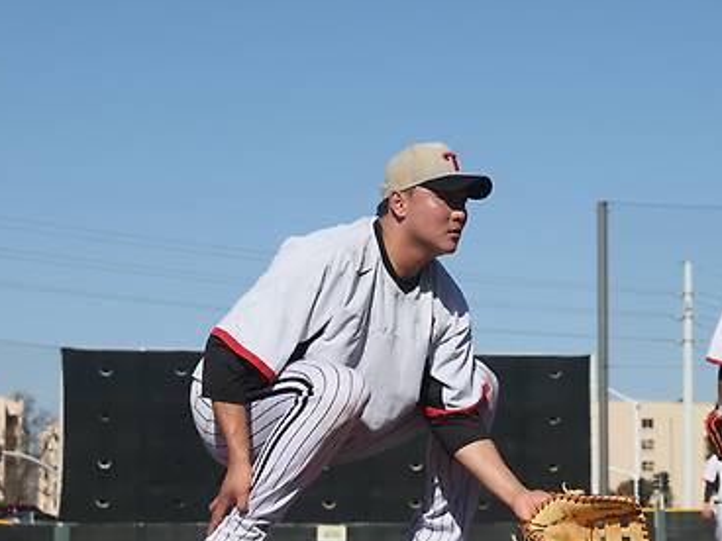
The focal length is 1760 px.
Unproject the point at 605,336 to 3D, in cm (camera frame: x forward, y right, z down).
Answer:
(2239, 311, 84)

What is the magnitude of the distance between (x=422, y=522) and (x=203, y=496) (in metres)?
14.8

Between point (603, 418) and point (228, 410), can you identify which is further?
point (603, 418)

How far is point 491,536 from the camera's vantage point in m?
21.7

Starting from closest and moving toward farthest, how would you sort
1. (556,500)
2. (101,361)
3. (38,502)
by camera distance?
(556,500)
(101,361)
(38,502)

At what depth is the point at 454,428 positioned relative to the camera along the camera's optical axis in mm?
6867

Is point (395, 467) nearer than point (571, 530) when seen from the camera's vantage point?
No

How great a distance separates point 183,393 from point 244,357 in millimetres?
14852

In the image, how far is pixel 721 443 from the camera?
10.4 m

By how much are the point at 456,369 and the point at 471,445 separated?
1.04ft

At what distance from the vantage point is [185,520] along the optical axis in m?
21.7

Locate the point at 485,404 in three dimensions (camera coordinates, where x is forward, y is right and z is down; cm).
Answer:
(708, 50, 54)

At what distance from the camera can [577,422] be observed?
21783 mm

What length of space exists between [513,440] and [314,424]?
1538 cm

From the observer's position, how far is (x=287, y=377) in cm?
657

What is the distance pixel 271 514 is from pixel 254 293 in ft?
2.72

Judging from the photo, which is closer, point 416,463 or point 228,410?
point 228,410

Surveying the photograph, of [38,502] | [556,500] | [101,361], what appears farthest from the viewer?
[38,502]

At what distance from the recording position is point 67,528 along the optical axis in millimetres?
21340

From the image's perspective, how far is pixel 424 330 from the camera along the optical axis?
6.88m

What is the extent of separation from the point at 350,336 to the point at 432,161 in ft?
2.49

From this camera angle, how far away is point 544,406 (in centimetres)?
2174

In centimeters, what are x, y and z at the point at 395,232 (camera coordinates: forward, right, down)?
(687, 13, -15)
